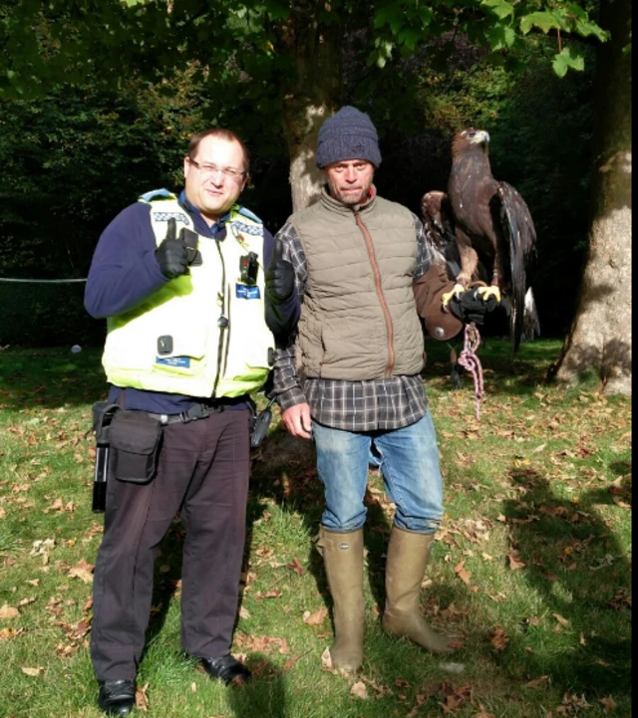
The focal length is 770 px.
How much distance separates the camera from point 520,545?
15.6 ft

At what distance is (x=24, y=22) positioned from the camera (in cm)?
695

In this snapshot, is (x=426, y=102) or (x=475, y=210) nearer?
(x=475, y=210)

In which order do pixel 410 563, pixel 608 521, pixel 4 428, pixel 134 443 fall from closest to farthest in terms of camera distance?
pixel 134 443
pixel 410 563
pixel 608 521
pixel 4 428

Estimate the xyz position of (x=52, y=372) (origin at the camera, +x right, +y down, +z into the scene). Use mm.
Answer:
(-4036, 211, 11648)

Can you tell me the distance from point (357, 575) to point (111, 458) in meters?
1.17

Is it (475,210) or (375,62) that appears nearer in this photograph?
(475,210)

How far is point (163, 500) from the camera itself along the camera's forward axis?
3006 millimetres

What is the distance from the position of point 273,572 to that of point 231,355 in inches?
72.5

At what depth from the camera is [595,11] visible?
1223 centimetres

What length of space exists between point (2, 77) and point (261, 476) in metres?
4.79

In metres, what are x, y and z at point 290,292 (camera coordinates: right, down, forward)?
(-0.11, -0.25, 2.90)

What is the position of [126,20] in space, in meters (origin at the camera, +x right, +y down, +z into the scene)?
(-1.71, -3.01, 6.83)

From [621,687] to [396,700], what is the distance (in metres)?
0.96

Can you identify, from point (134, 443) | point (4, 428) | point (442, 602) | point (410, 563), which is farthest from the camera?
point (4, 428)

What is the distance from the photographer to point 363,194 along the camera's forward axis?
306 cm

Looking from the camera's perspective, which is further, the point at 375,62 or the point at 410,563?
the point at 375,62

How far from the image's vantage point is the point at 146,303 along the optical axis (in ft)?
9.47

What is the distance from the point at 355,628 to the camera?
11.0ft

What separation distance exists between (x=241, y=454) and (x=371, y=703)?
1160 millimetres

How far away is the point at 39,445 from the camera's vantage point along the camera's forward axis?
6.89 m

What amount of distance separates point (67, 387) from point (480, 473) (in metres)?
6.30

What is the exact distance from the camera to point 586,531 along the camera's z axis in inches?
195
